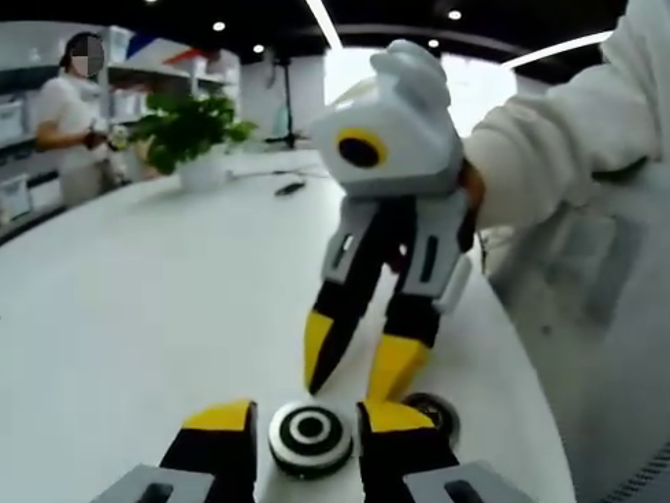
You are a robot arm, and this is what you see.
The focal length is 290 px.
Is the point at (x=126, y=236) in front of the point at (x=419, y=155), as seen from the camera? True or false?
false
Which of the point at (x=160, y=45) and the point at (x=356, y=141) is at the front, depth-wise?
the point at (x=356, y=141)
which one closer to camera, the point at (x=102, y=473) or the point at (x=118, y=347)?
the point at (x=102, y=473)
What's the distance to the point at (x=262, y=459) from the camera position in m? Round it.
0.12 metres
What is the direct line distance between the point at (x=356, y=141) and the point at (x=419, y=155) in m? Round it.
0.03 metres
How much is the distance from the point at (x=160, y=45) to the point at (x=102, y=473) in m? Round it.
4.22 metres
Now find how far the point at (x=126, y=236) is from the point at (x=118, y=347). Report lengths in m. Round it.
0.34 metres
